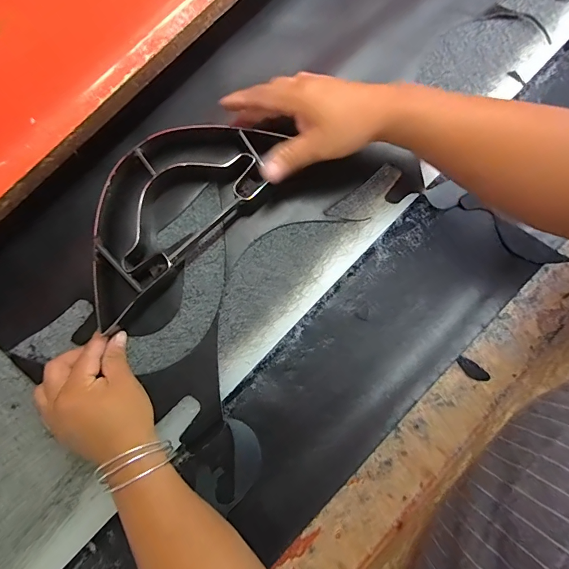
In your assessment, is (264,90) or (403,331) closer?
(264,90)

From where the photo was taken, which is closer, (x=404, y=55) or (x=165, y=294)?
(x=165, y=294)

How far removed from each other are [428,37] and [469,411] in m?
0.398

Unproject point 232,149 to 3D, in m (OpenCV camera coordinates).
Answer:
(-0.054, -0.140, 0.402)

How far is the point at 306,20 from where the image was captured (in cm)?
42.3

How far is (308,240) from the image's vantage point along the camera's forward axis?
0.403 m

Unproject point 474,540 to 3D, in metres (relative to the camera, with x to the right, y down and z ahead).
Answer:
(0.107, 0.145, 0.235)

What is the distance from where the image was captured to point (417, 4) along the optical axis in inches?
17.23

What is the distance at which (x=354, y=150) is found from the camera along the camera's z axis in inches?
13.53

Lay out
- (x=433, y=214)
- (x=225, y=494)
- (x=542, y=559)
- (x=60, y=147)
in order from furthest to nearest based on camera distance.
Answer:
(x=433, y=214) > (x=225, y=494) > (x=60, y=147) > (x=542, y=559)

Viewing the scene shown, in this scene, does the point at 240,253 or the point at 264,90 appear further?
the point at 240,253

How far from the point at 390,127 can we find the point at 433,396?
10.22 inches

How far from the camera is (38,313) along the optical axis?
39.0cm

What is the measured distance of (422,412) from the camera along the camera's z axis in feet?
1.319

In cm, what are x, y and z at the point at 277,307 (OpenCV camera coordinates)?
(-0.8, 2.2, 39.3)

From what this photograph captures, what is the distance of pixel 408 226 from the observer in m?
0.443

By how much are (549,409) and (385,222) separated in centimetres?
21.5

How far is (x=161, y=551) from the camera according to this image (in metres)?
0.291

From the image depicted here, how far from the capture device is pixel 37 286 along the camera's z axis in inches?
15.53

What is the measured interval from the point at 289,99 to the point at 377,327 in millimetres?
242

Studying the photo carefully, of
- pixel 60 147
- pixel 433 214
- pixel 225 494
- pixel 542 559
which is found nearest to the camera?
pixel 542 559

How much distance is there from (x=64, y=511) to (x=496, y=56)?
2.063 ft

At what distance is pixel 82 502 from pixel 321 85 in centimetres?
43.5
